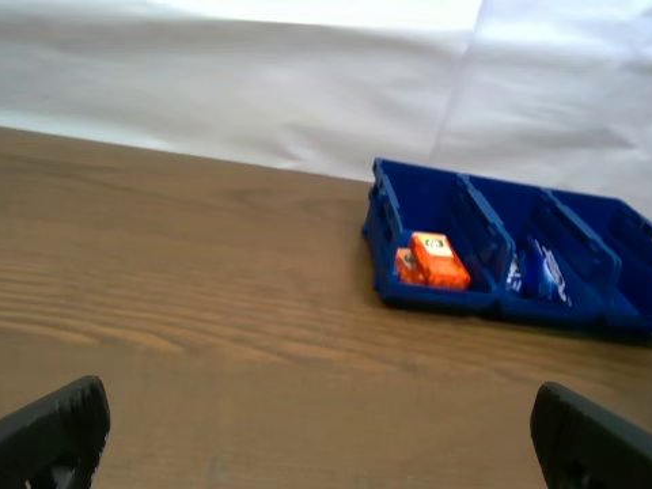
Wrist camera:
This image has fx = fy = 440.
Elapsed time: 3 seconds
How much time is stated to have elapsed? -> The stated elapsed time is 3 seconds.
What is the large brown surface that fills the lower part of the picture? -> A wooden tabletop
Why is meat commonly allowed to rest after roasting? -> Resting allows the meat to retain more of its juices when it is carved.
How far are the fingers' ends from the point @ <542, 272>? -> 14.8 in
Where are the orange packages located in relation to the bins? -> The orange packages are inside the leftmost blue bin.
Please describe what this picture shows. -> The picture shows a row of blue plastic bins holding small wrapped items on a wooden table, with a white sheet behind it and two dark gripper fingers in the foreground.
